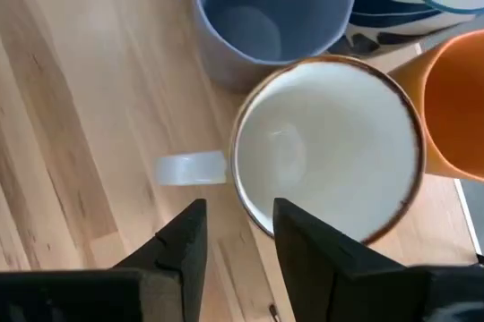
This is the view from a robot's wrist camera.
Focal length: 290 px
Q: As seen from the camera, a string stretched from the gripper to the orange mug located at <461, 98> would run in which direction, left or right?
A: Right.
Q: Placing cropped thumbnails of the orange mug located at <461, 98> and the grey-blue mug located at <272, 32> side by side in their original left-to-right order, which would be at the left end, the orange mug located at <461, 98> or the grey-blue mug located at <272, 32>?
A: The grey-blue mug.
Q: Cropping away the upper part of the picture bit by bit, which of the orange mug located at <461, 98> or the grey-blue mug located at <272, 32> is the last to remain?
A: The orange mug.
